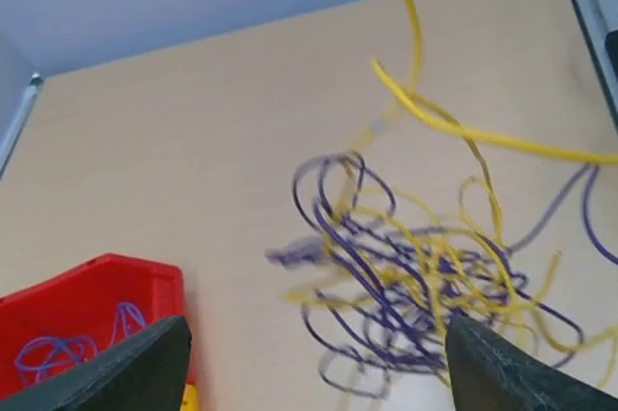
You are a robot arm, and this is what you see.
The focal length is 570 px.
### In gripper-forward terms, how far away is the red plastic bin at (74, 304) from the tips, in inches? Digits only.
8.3

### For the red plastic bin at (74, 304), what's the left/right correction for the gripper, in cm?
left 23.0

